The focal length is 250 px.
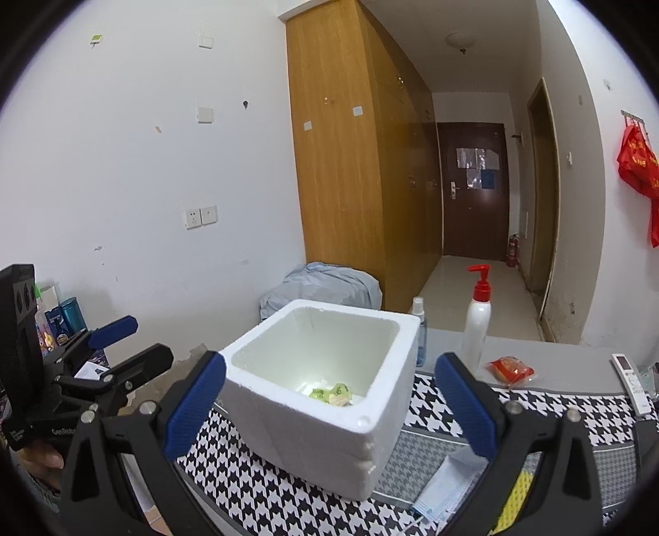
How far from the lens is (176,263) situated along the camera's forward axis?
0.998 metres

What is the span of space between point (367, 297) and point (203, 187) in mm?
1065

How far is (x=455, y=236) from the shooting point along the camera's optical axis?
344.4 cm

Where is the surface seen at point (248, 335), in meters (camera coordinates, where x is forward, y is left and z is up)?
(0.278, 0.094, -0.063)

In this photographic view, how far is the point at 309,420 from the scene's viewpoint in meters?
0.167

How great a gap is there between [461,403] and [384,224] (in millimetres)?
1431

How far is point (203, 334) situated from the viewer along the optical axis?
115.6 cm

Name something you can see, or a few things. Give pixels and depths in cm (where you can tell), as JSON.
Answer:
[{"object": "red packet", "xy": [510, 370], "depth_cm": 33.2}, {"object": "white pump bottle", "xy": [476, 325], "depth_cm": 32.2}, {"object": "table", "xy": [568, 363]}, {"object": "small green-and-yellow wrapped packet", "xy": [332, 394], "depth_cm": 31.2}, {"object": "white remote", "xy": [632, 383]}, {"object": "blue face mask", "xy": [442, 491]}]

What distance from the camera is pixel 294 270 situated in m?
1.711

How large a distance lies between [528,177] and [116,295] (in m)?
3.697

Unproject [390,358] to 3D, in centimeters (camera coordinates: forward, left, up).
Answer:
(21.9, -5.5, -7.2)

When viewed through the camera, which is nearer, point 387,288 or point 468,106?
point 387,288

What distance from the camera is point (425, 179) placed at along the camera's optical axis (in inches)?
92.72

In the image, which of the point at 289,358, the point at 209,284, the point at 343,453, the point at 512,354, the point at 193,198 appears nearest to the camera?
the point at 343,453

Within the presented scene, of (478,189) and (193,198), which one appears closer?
(193,198)

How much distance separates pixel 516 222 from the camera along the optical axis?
2837 millimetres

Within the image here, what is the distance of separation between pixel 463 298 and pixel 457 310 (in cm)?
27.3

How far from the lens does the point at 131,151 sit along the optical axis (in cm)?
70.1
